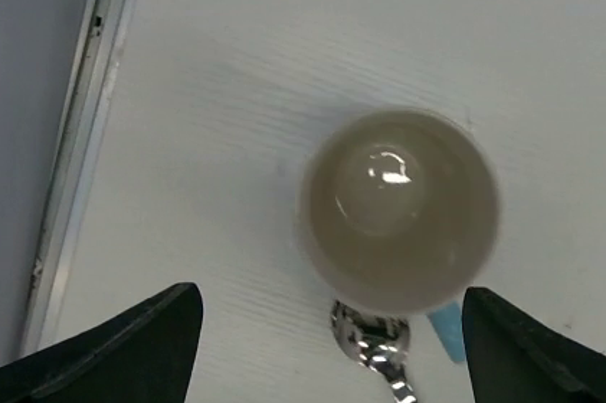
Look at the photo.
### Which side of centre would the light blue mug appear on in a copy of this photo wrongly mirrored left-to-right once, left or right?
Left.

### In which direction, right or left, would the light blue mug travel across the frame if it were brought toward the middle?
Left.

